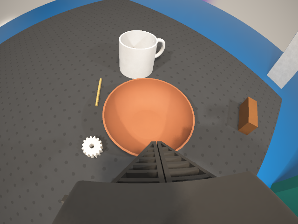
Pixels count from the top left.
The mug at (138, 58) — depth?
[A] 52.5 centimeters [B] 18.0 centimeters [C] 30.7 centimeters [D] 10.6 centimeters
[C]
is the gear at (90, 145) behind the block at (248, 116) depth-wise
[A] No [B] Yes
[A]
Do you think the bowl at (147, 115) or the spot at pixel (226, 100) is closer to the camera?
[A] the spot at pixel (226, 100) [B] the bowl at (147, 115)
[B]
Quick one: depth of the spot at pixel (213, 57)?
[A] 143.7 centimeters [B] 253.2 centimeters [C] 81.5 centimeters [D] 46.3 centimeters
[D]
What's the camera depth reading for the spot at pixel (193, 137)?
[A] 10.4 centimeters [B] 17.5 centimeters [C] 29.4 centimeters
[C]
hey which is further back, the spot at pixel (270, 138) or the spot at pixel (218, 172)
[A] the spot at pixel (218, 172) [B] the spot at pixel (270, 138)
[B]
